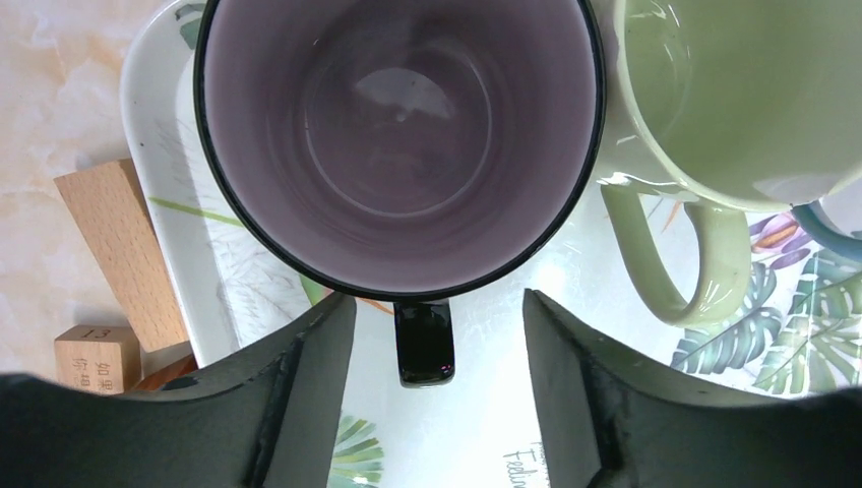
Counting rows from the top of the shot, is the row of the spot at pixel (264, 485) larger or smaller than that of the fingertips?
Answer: larger
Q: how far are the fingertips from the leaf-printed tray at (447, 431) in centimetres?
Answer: 9.8 cm
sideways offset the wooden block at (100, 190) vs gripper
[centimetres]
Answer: left 12.6 cm
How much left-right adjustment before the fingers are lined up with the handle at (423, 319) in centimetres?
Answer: left 0.4 cm
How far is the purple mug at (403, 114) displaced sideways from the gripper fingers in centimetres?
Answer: left 1.3 cm
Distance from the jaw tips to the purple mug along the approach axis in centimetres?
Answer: 6.3 cm
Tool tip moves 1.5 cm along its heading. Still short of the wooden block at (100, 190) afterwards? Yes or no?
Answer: yes
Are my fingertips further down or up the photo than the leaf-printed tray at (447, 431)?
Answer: up
